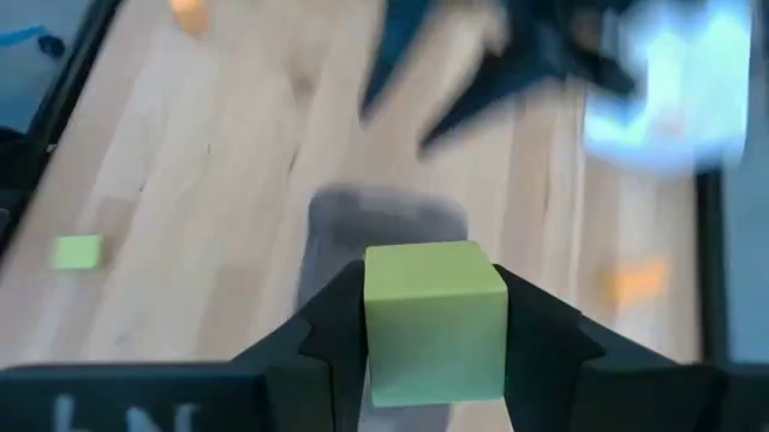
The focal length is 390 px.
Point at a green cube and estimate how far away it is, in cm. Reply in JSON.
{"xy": [434, 315], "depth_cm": 8.0}
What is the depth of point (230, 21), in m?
0.450
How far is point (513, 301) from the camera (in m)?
0.079
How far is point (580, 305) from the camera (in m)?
0.427
